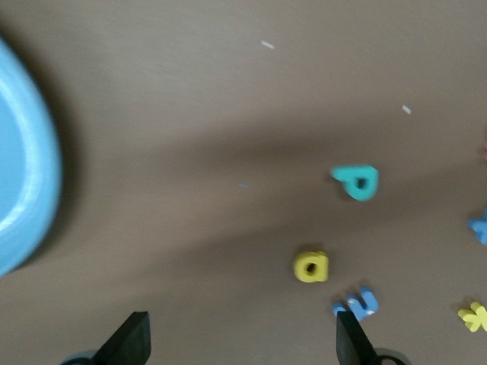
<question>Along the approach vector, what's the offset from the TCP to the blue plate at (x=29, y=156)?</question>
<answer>3.9 centimeters along the approach axis.</answer>
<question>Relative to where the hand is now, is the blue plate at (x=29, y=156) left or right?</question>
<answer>Going by the photo, left.</answer>
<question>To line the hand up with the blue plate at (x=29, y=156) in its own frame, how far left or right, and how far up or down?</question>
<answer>Shift 13.6 centimeters to the left and 8.6 centimeters up.</answer>
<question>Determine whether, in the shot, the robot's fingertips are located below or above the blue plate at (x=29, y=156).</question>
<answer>The robot's fingertips appear below the blue plate at (x=29, y=156) in the shot.</answer>
